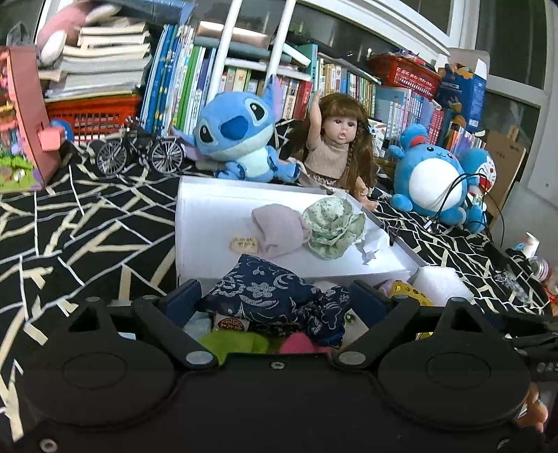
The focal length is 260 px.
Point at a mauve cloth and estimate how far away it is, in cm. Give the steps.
Location: (283, 227)
Endpoints: (275, 203), (289, 252)
Apparent size = √((289 - 275)² + (252 - 203)²) = 51 px
Physical size ≈ 5.9 cm
Depth = focal length × physical size / apparent size = 260 × 5.9 / 51 = 30.1 cm
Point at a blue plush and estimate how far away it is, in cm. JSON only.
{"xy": [427, 169], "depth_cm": 52.5}
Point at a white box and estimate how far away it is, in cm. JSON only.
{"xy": [213, 209], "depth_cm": 35.3}
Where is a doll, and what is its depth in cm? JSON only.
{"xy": [332, 144], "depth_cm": 50.3}
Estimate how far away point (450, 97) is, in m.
0.667
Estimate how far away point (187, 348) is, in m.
0.062
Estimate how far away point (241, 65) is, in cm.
46.3
